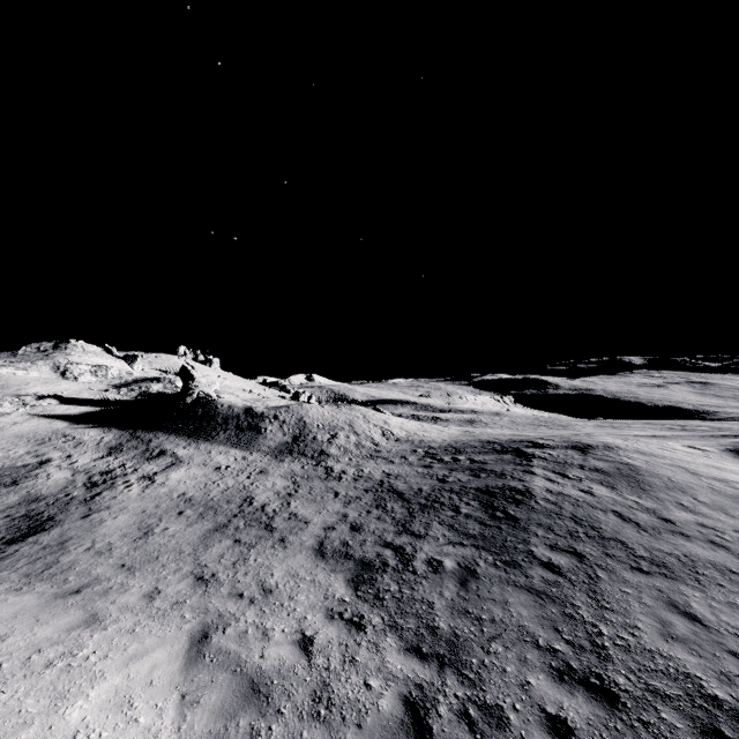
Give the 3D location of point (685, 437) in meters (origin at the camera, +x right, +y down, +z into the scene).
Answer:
(27.78, 5.94, 32.50)

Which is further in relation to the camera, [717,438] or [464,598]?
[717,438]

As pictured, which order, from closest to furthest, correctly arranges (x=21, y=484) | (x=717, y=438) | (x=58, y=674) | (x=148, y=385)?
(x=58, y=674), (x=21, y=484), (x=717, y=438), (x=148, y=385)

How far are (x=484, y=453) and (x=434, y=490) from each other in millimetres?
6844

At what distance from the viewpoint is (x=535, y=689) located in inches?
221

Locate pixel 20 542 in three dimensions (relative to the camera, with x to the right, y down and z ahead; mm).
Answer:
(-11100, 5486, 11742)

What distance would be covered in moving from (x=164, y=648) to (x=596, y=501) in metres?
12.7

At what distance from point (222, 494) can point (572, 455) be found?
16.6 metres

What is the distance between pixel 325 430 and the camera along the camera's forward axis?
28.5 m

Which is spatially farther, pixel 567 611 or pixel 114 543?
pixel 114 543

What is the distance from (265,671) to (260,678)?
0.13 metres

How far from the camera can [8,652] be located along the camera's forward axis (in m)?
6.36

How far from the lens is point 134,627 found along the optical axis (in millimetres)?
7141

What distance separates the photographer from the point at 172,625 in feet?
23.7

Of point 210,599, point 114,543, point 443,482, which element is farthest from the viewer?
point 443,482

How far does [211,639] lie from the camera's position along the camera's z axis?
6812 millimetres

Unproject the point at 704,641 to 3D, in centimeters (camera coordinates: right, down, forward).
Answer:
(587, 476, 647)

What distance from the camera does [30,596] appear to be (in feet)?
27.4

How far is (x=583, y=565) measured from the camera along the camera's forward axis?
8.81 meters

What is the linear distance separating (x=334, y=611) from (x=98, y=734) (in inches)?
157

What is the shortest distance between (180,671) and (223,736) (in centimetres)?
153

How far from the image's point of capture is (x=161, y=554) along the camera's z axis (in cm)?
1051

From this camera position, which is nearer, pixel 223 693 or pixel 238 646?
pixel 223 693
